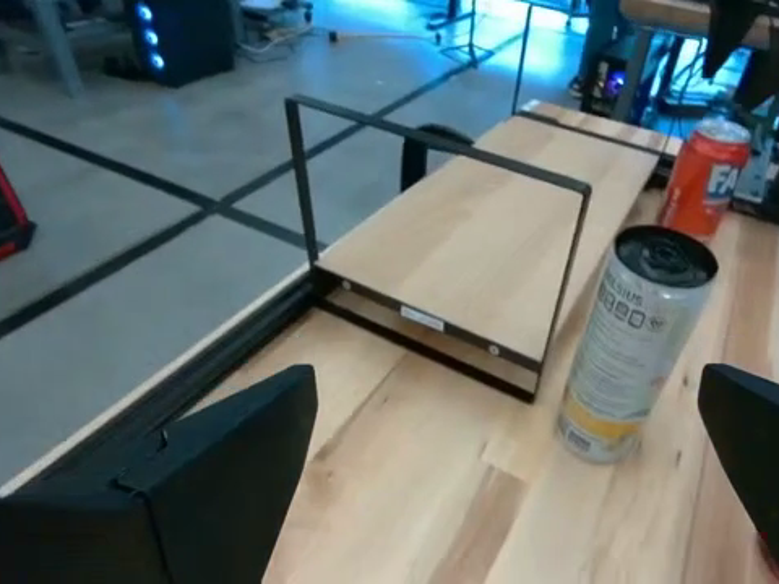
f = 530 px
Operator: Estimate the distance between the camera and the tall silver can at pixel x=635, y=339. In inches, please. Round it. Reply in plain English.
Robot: It's about 11 inches away.
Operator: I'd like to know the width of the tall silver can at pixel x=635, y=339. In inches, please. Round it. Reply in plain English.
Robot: I'd say 2 inches.
